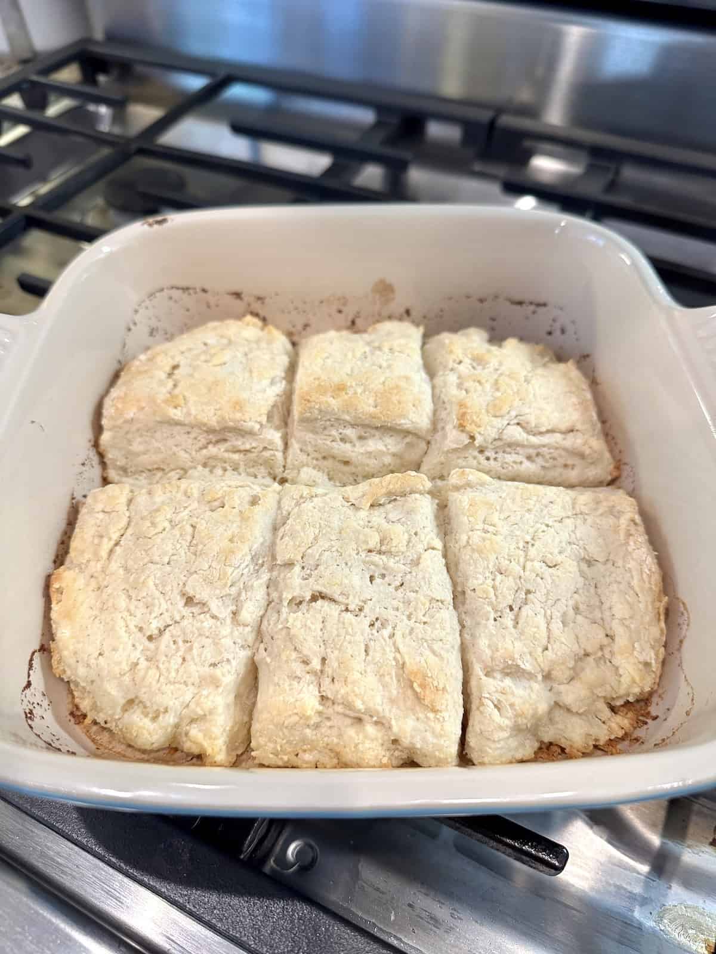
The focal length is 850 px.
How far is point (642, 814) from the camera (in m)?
0.283
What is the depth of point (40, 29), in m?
0.507
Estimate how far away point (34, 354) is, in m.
0.298
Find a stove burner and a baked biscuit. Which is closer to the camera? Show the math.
Stove burner: pixel (142, 189), depth: about 43.0 cm
Baked biscuit: pixel (357, 634), depth: about 26.9 cm
Compare the depths: 26.9 < 43.0
Closer: baked biscuit
